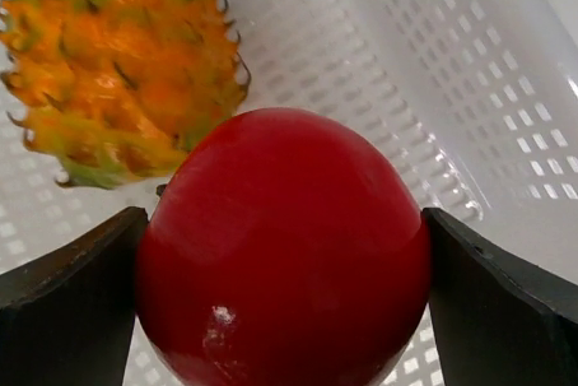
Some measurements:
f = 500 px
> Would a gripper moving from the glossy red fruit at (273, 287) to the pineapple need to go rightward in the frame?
No.
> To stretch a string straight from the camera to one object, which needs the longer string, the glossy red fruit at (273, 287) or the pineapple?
The pineapple.
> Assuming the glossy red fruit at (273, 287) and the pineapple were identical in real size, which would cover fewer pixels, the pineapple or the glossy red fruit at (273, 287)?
The pineapple.
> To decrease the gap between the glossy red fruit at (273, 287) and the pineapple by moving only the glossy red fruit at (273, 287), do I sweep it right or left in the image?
Left.
